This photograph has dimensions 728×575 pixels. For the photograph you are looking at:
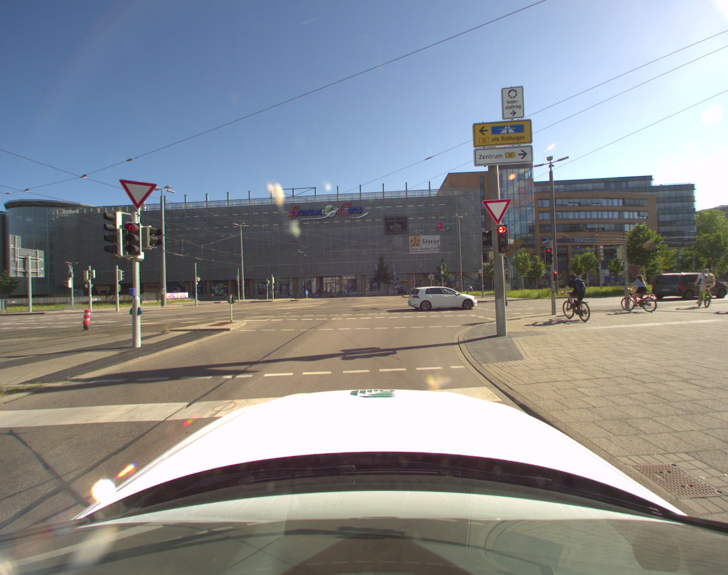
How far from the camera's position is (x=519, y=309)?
15.5 m

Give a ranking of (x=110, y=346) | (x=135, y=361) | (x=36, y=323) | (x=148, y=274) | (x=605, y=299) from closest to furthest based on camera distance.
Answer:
(x=135, y=361) → (x=110, y=346) → (x=36, y=323) → (x=605, y=299) → (x=148, y=274)

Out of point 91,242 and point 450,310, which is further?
point 91,242

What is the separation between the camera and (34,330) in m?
11.9

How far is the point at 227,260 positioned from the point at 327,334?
2552 inches

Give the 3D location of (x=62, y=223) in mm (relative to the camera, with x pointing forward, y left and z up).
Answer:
(69703, 75411, 15918)

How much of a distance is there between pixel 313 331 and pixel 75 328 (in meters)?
11.0

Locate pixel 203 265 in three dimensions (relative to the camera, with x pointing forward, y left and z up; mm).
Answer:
(65995, 38285, 5129)

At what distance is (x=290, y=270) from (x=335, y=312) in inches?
2004

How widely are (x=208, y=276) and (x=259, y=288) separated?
12.8m

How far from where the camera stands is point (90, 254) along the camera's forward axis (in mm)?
68732

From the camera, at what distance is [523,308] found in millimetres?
16295

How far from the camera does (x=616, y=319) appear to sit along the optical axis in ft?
31.9

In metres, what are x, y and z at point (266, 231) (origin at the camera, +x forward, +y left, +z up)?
(64.45, 22.94, 12.97)

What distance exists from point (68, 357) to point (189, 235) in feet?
231

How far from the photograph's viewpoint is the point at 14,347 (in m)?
7.62

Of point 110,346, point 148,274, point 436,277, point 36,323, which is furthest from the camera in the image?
point 148,274

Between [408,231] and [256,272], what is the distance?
121ft

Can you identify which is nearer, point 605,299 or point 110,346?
point 110,346

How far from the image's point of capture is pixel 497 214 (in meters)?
7.92

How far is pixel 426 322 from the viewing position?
1148cm

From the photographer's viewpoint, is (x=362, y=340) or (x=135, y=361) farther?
(x=362, y=340)

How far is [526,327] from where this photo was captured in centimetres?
898
